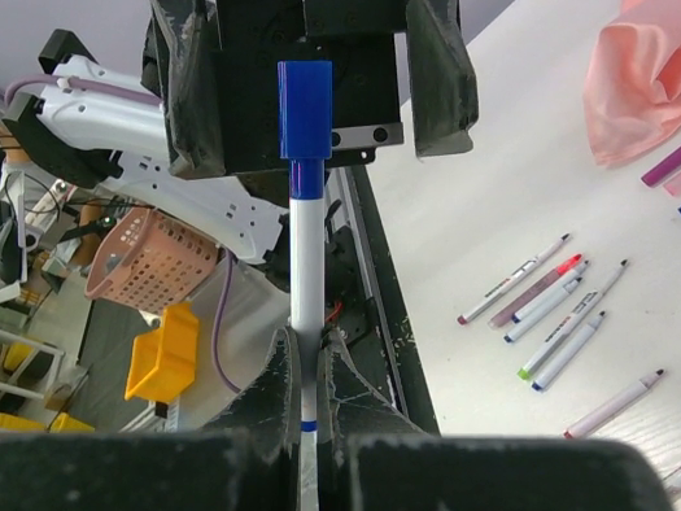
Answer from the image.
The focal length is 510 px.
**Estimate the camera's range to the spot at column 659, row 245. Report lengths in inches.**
I'd say 16.8 inches.

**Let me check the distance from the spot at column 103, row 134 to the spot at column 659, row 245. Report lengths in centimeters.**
roughly 46.3 centimeters

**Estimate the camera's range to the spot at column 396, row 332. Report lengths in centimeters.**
About 60.4 centimeters from the camera.

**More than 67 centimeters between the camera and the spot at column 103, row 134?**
no

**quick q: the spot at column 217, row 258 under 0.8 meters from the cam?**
no

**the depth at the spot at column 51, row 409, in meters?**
About 4.007 meters.

